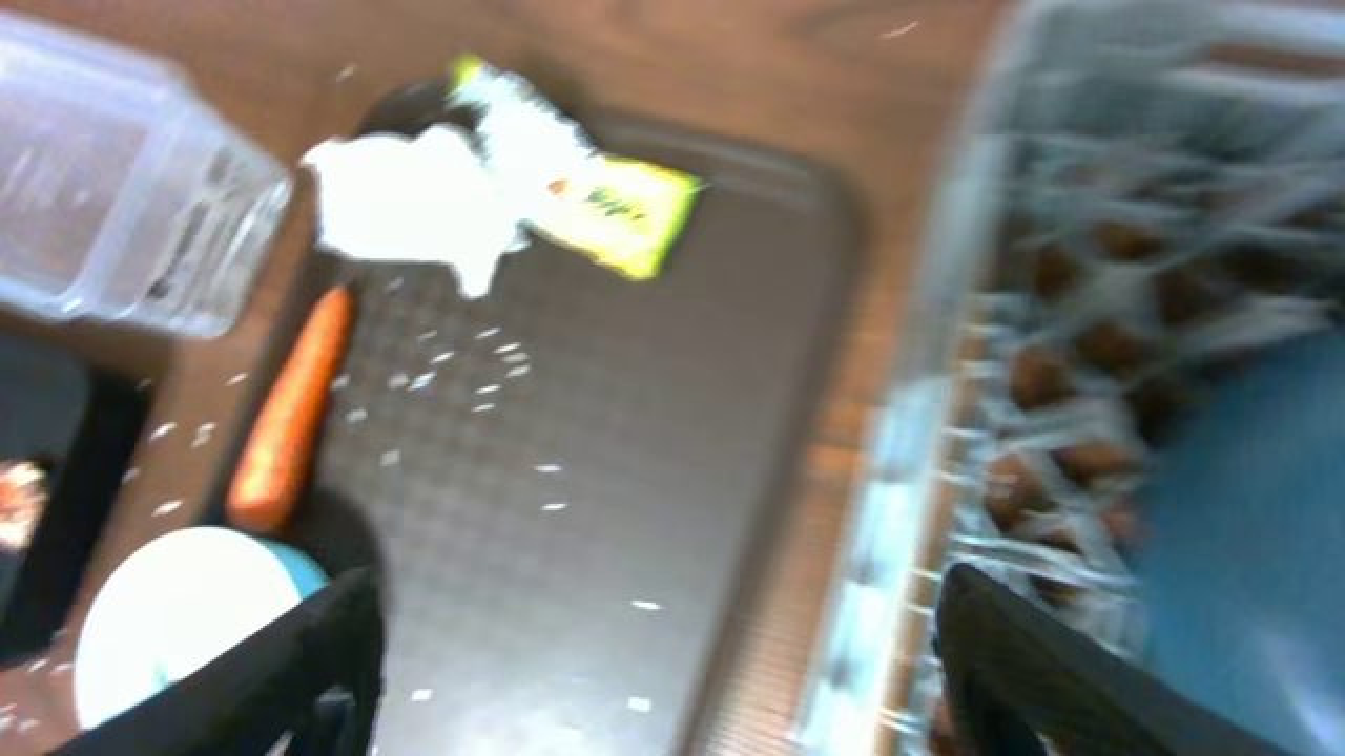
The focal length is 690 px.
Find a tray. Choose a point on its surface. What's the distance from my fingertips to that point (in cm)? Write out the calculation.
Where the fingertips would meet: pixel (664, 625), depth ≈ 9.5 cm
Tray: pixel (562, 475), depth ≈ 35.3 cm
Forward = object depth − fingertip depth = 35.3 − 9.5 = 25.8 cm
Right of the fingertips ≈ -5.3 cm
Down from the fingertips ≈ 1.8 cm
Distance = √(forward² + right² + down²) = √(25.8² + (-5.3)² + 1.8²) = 26.4 cm
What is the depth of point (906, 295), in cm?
34.5
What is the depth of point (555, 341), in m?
0.368
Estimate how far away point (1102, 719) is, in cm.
6.0
